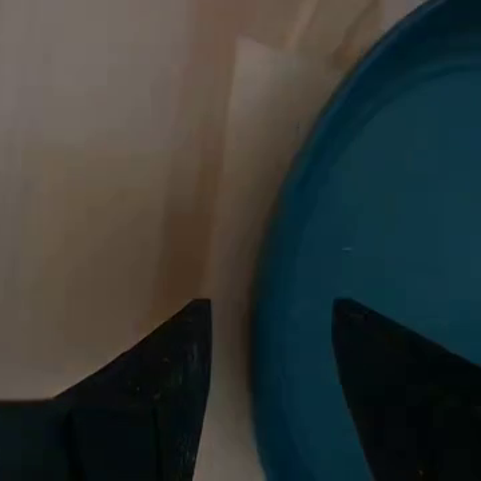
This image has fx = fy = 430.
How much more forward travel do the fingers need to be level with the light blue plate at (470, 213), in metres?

0.050 meters

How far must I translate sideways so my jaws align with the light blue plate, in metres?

right by 0.071 meters

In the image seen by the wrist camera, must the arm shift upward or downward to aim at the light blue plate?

up

